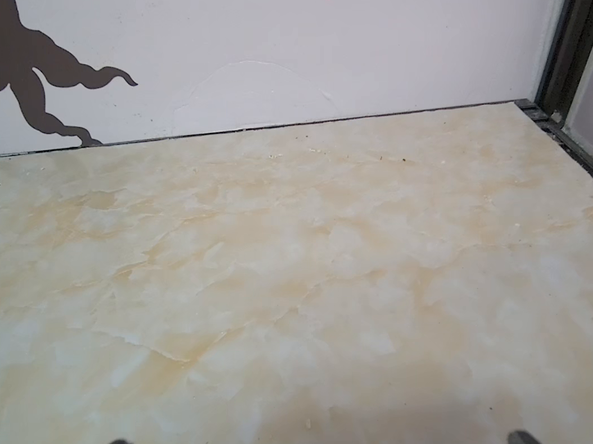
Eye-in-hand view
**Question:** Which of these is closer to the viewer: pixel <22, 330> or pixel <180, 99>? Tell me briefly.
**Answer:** Out of pixel <22, 330> and pixel <180, 99>, closest to the camera is pixel <22, 330>.

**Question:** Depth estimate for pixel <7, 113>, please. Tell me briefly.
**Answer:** Pixel <7, 113> sits 471 mm from the camera.

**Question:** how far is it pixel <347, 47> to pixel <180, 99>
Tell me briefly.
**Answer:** The distance from pixel <347, 47> to pixel <180, 99> is 202 mm.

